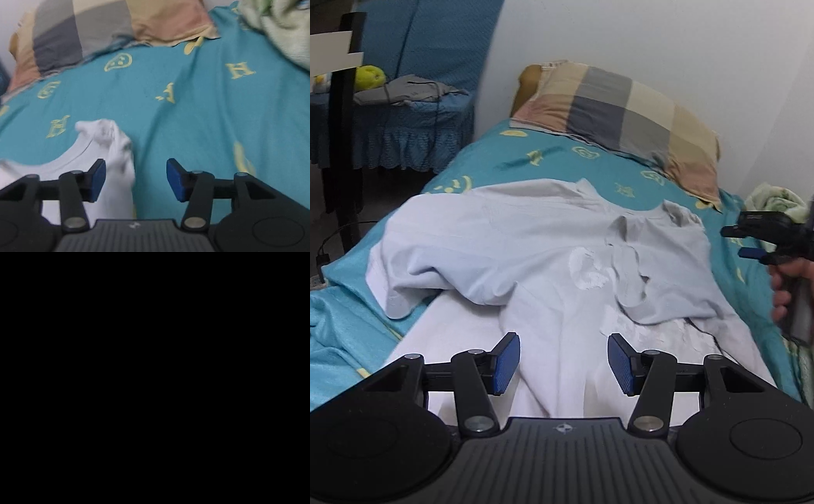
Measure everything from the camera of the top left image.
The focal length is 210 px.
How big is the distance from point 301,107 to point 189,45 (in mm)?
311

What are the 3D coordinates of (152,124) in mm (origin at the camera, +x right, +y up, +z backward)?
(-3, 2, -280)

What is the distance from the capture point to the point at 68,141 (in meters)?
0.30

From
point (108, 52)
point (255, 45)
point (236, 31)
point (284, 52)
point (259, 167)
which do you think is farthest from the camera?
point (108, 52)

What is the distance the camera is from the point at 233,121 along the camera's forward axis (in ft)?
0.84

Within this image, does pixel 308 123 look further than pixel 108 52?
No

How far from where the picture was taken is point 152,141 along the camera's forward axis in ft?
0.86

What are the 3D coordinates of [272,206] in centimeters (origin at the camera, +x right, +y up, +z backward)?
(4.5, -3.0, -6.3)

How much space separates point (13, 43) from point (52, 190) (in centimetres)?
90.8

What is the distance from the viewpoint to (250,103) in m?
0.27

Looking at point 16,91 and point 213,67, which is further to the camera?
point 16,91

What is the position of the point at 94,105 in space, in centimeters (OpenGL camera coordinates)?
(-10.6, 3.5, -35.0)

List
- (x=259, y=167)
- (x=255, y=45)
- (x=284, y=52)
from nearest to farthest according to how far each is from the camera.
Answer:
(x=259, y=167), (x=284, y=52), (x=255, y=45)

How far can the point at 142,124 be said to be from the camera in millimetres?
284

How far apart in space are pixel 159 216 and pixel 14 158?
11.15 inches

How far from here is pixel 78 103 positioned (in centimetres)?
37.4

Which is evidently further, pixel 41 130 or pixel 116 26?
pixel 116 26

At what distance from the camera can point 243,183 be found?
0.277ft

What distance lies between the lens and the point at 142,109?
309 millimetres

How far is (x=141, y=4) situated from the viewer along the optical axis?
1.777 feet

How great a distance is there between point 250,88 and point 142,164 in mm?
199

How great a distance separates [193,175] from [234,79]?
26.3 cm

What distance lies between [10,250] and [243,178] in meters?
0.10
